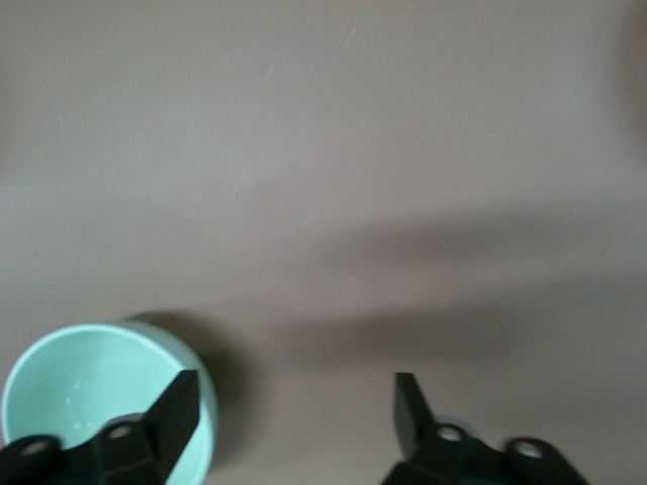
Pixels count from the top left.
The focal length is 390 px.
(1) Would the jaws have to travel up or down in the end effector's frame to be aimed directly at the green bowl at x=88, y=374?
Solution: down
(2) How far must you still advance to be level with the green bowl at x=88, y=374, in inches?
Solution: approximately 4.4 in
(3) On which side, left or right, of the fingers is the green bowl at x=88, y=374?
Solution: left
